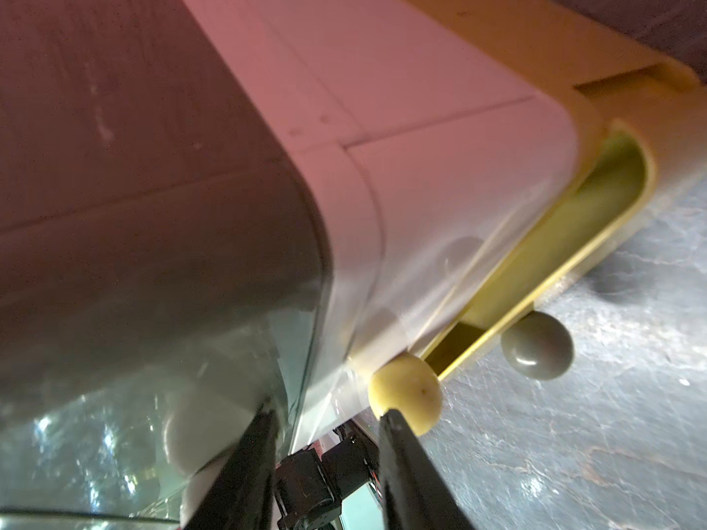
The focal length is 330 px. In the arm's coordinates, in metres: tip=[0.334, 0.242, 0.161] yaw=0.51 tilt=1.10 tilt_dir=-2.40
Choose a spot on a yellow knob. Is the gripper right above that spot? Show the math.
Yellow knob: pixel (404, 384)
Where the gripper would land: (616, 263)
Error right in the picture ≈ -0.007 m
Error up in the picture ≈ -0.019 m
Picture right, in the arm's axes = (cos(yaw), sin(yaw)) = (cos(0.51), sin(0.51)) = (0.873, 0.488)
Picture up, in the arm's axes = (-sin(yaw), cos(yaw)) = (-0.488, 0.873)
Move = error right × picture right + error up × picture up = -0.007 × (0.873, 0.488) + (-0.019) × (-0.488, 0.873) = (0.003, -0.020) m
Target = tip + move = (0.334, 0.242) + (0.003, -0.020) = (0.337, 0.222) m
Length of the move = √(0.003² + (-0.020)²) = 0.02022 m
Lined up (within 0.02 m)? 0.02022 ≥ 0.02, so no
